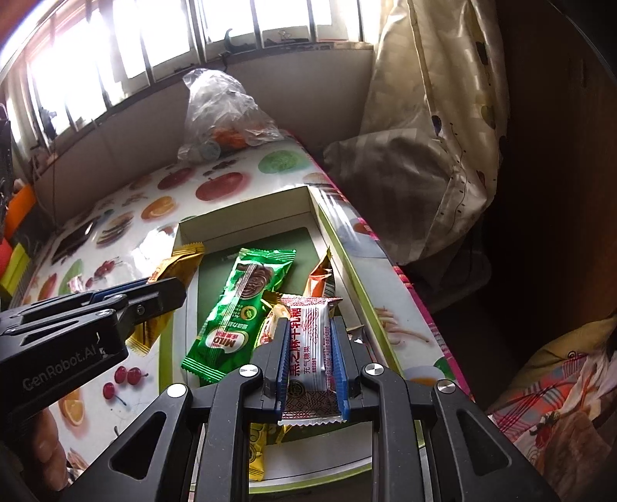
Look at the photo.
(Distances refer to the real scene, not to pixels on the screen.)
### Next, the distance between point (x=346, y=169) and point (x=292, y=161).
226 millimetres

### Of point (x=368, y=148) and point (x=292, y=161), which is a longer way from the camera?
point (x=368, y=148)

### Which is further into the scene, point (x=263, y=72) or point (x=438, y=129)?
point (x=263, y=72)

### Camera-to-point (x=437, y=354) range?
146 millimetres

### Measure the straight-line distance from point (x=437, y=354) to point (x=438, y=129).
430 millimetres

### What is the depth value of point (x=346, y=169)?
545 millimetres

### Does point (x=115, y=176) fall at a range of less than 300 millimetres from the camera?
nope

### What's the as-the-crow-flies distance from point (x=115, y=176) to point (x=368, y=148)?
670 millimetres

